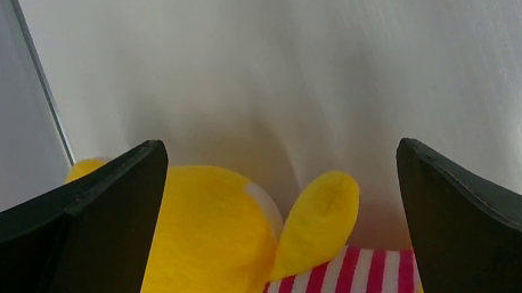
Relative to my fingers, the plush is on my left.
